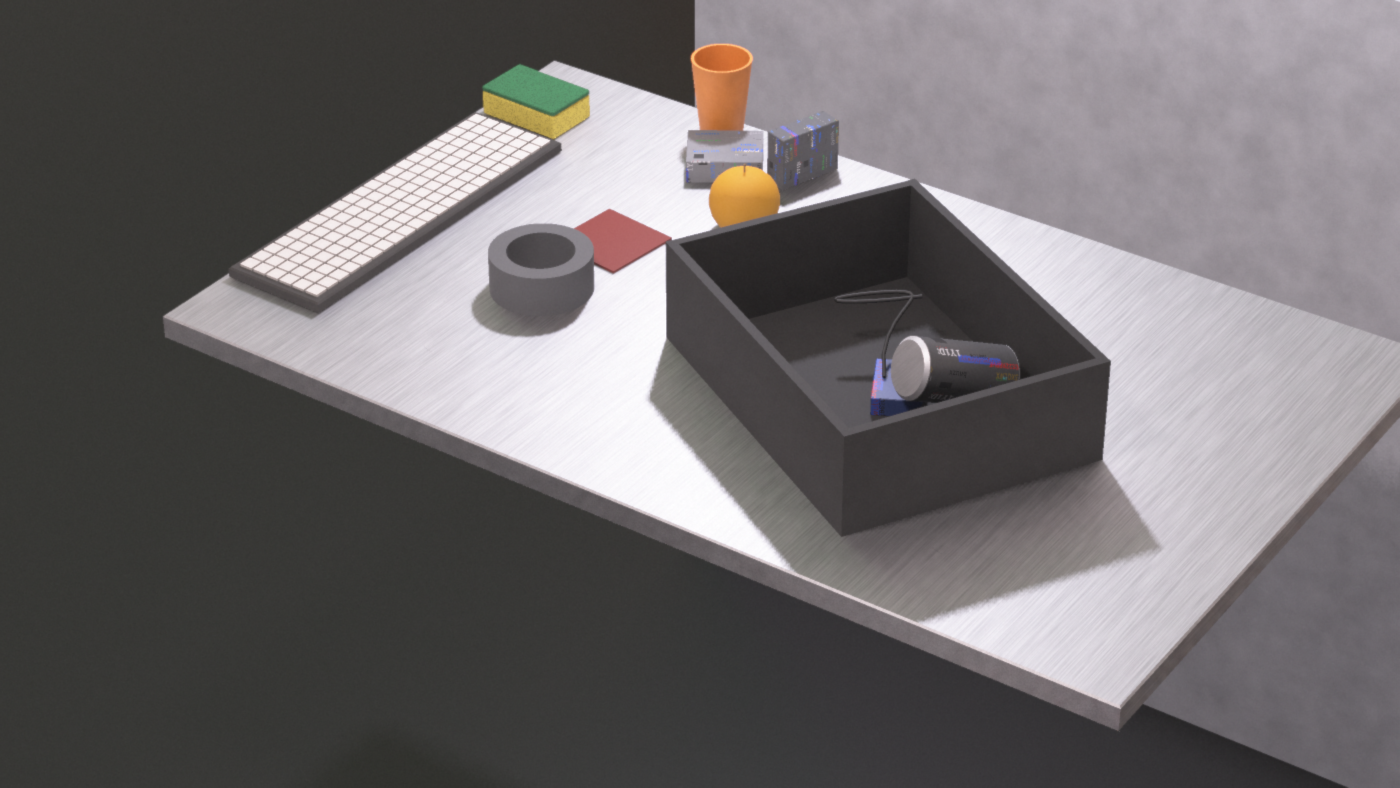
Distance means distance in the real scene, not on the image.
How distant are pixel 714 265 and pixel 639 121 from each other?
18.72 inches

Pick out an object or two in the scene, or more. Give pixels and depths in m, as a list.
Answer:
- tile (620, 239): 3.607 m
- can (949, 368): 3.247 m

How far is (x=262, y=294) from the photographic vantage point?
351.8 centimetres

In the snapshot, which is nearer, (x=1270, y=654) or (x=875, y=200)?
(x=875, y=200)

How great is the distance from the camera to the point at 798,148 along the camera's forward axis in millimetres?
3687

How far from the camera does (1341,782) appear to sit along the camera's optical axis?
421.3 cm

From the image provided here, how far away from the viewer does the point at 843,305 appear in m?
3.493

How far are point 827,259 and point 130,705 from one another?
4.537 feet

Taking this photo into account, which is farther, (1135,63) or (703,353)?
(1135,63)

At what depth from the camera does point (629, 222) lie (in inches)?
143.22

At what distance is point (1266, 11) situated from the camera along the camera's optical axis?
3.723 m

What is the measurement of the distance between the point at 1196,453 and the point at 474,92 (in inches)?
107.91

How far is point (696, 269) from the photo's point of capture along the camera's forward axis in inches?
131.22

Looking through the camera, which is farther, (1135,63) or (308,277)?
(1135,63)

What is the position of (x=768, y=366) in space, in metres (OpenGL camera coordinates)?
(0.068, 0.027, -3.209)

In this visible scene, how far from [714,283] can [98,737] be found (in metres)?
1.404

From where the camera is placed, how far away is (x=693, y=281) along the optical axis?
3.335 m

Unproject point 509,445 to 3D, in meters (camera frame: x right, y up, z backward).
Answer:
(-0.194, -0.053, -3.279)
